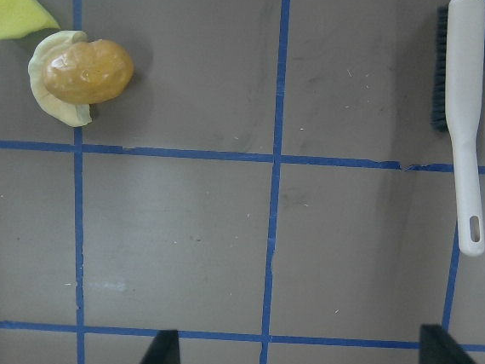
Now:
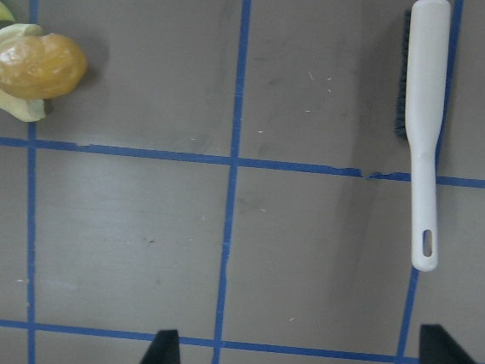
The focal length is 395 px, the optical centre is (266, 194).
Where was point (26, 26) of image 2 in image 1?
[73, 33]
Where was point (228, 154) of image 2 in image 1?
[271, 152]
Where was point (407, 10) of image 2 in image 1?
[441, 7]
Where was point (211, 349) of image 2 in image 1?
[259, 343]
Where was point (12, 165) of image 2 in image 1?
[59, 171]
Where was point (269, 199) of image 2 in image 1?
[311, 194]
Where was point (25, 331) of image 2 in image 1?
[75, 334]
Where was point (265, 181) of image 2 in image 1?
[307, 176]
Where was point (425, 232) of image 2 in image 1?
[471, 218]
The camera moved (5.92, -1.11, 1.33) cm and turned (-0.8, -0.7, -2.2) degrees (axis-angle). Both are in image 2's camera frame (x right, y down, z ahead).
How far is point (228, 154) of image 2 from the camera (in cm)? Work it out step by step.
Match in image 1: (271, 152)
Lens distortion: small
Without the rotation = (271, 152) rotated by (0.8, 0.7, 2.2) degrees = (278, 147)
Parallax in x = 278 - 228 = 50 px
Pixels from centre = 278 - 266 = 12 px
Depth = (focal length * move right - pixels from centre * move ahead) / parallax = (395 * 5.92 - 12 * 1.33) / 50 = (2338.4 - 15.96) / 50 = 2322.44 / 50 = 46.4 cm
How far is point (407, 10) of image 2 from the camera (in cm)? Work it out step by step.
Match in image 1: (441, 7)
Lens distortion: small
Without the rotation = (441, 7) rotated by (0.8, 0.7, 2.2) degrees = (455, 6)
Parallax in x = 455 - 407 = 48 px
Pixels from centre = 455 - 266 = 189 px
Depth = (focal length * move right - pixels from centre * move ahead) / parallax = (395 * 5.92 - 189 * 1.33) / 48 = (2338.4 - 251.37) / 48 = 2087.03 / 48 = 43.5 cm
